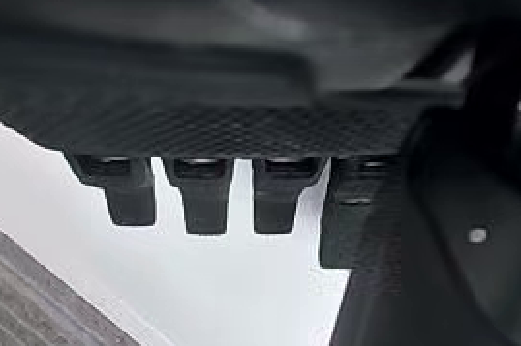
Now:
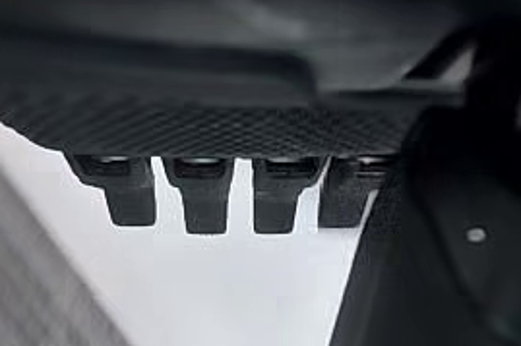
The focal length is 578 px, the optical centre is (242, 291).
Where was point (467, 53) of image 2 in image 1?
on the gripper
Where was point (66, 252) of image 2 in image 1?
[58, 274]
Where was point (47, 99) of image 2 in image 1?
on the gripper
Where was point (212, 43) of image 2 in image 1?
on the gripper
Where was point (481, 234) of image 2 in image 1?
on the gripper
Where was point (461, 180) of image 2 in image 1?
on the gripper
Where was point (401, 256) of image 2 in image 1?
on the gripper
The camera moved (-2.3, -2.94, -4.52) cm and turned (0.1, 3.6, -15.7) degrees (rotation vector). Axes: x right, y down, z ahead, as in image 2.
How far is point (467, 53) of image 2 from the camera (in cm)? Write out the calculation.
Match in image 1: it moves with the camera, so can't triangulate
Estimated depth: about 5.2 cm
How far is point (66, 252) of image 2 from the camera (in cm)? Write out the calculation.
Match in image 1: (58, 274)
Lens distortion: small
With the camera's turn undone = (58, 274) rotated by (-0.1, -3.6, 15.7) degrees = (29, 219)
Disparity in x = 29 - 66 = -37 px
Pixels from centre = 29 - 242 = -213 px
Depth = (focal length * move right - pixels from centre * move ahead) / disparity = (578 * (-2.3) - (-213) * (-4.52)) / (-37) = (-1329.4 - 962.76) / (-37) = -2292.16 / (-37) = 62.0 cm
